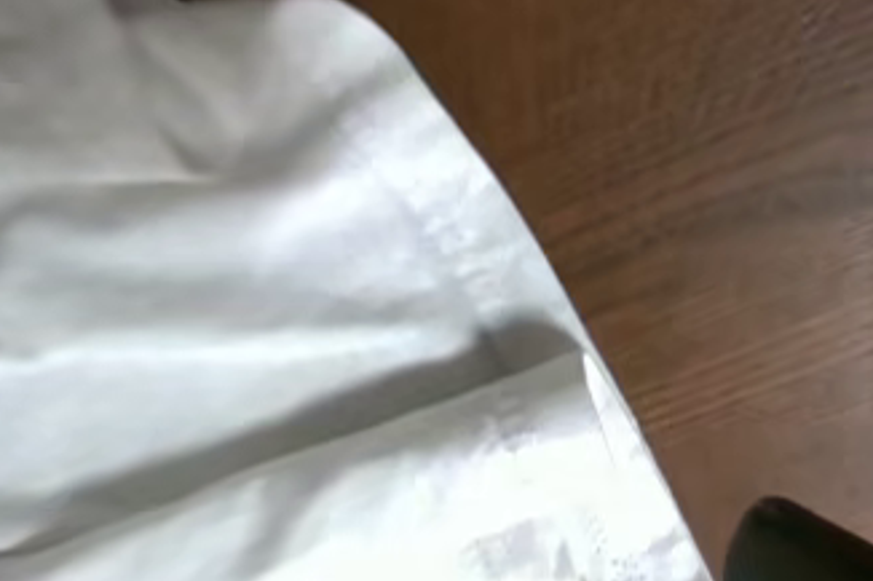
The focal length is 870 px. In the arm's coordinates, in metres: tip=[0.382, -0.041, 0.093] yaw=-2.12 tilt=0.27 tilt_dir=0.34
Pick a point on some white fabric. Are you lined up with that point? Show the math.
White fabric: at (46, 247)
Spot straight below the gripper: (423, 260)
Error right in the image ≈ -0.093 m
Error up in the image ≈ -0.004 m
Image right, in the arm's axes = (cos(yaw), sin(yaw)) = (cos(-2.12), sin(-2.12)) = (-0.522, -0.853)
Image up, in the arm's axes = (-sin(yaw), cos(yaw)) = (0.853, -0.522)
Move = error right × image right + error up × image up = -0.093 × (-0.522, -0.853) + (-0.004) × (0.853, -0.522) = (0.045, 0.081) m
Target = tip + move = (0.382, -0.041) + (0.045, 0.081) = (0.427, 0.040) m
Distance to move = √(0.045² + 0.081²) = 0.093 m
Lined up (within 0.02 m)? 0.093 ≥ 0.02, so no
